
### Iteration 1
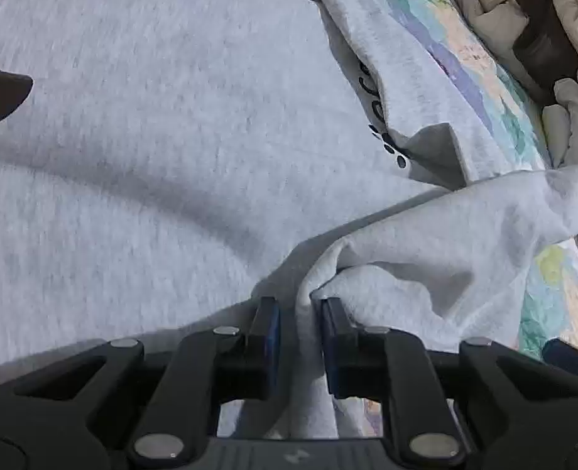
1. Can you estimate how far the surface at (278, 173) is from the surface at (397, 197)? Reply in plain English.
60 mm

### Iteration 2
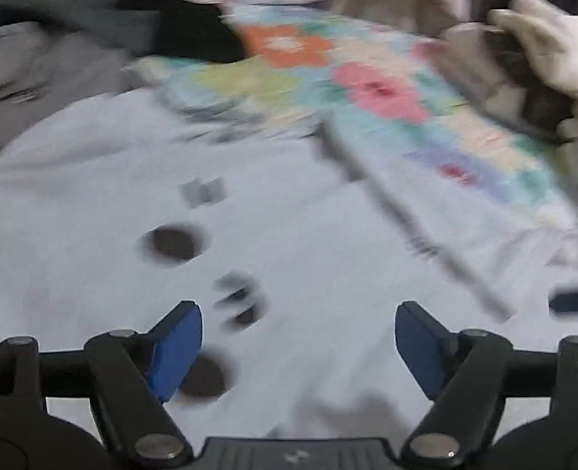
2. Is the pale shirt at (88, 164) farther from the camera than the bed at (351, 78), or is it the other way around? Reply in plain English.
The bed, it's more distant.
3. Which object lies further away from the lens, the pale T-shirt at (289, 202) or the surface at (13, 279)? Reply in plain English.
It's the pale T-shirt at (289, 202).
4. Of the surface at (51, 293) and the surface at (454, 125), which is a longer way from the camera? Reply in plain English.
The surface at (454, 125) is deeper.
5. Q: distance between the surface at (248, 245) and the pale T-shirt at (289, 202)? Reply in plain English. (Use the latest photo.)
Straight line: 74 mm.
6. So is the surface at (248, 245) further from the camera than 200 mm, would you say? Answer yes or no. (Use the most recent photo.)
Yes.
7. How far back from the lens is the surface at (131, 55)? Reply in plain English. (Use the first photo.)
Depth: 162 mm.
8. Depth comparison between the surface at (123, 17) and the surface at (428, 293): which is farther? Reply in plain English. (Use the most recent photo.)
the surface at (123, 17)
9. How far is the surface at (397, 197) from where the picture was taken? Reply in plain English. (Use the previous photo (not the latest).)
198 mm, roughly.
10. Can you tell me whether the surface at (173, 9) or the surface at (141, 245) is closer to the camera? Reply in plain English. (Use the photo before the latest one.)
The surface at (141, 245), it seems.
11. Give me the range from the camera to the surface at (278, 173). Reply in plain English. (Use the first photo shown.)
Approximately 166 mm.
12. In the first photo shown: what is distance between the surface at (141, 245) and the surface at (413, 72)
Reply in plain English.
Approximately 223 mm.
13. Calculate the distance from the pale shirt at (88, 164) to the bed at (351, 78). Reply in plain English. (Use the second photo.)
Around 444 mm, point to point.
